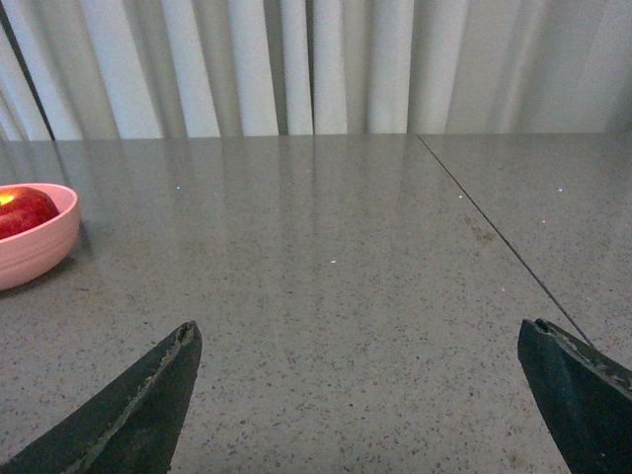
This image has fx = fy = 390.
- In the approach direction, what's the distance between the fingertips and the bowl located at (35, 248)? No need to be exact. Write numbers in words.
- Seven inches.
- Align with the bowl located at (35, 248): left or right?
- Left.
